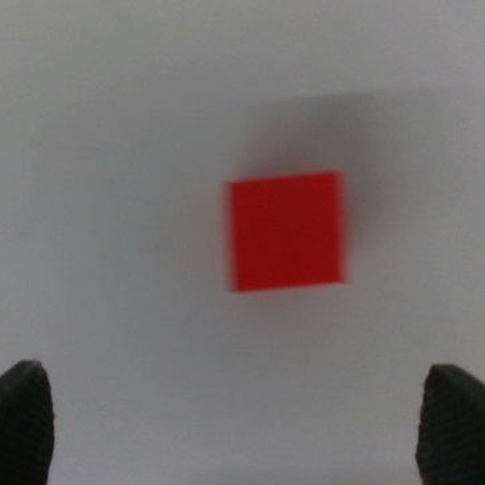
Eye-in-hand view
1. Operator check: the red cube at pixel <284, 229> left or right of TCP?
right
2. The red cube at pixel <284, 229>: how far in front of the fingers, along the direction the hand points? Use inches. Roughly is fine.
approximately 5 in
